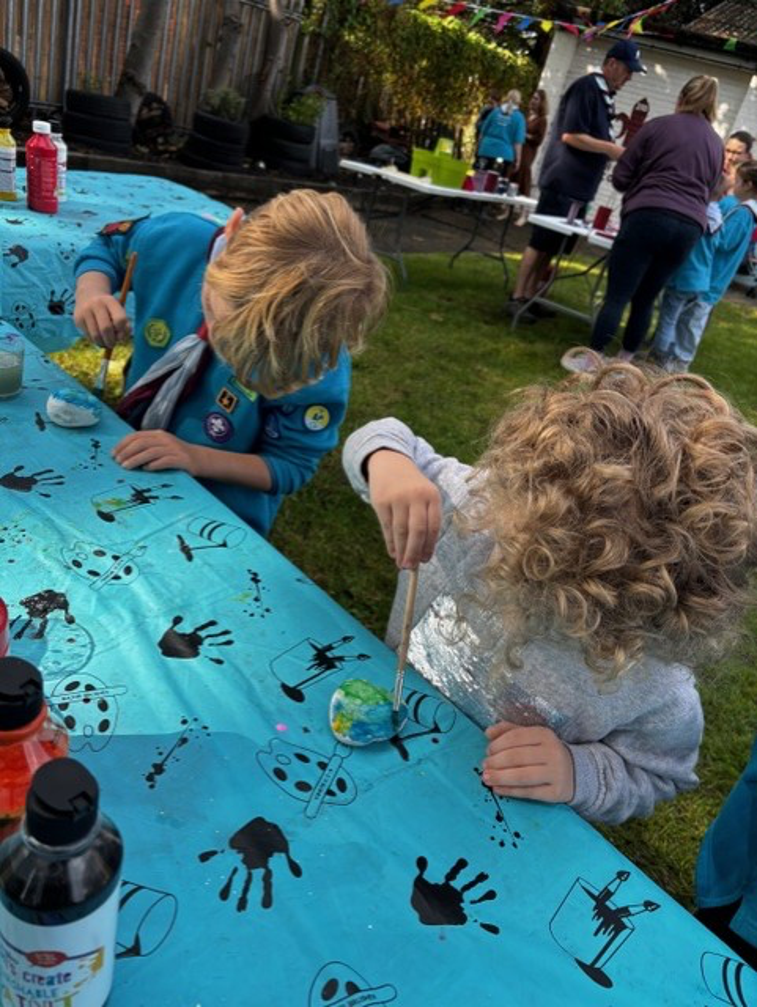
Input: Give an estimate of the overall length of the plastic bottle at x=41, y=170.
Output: About 6.0 in.
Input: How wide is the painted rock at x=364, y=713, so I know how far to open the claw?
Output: About 2.4 in.
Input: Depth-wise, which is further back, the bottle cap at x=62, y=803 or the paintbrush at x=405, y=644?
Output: The paintbrush.
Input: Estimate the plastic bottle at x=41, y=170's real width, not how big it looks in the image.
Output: About 1.9 in.
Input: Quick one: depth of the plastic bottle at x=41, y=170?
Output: About 70.6 in.
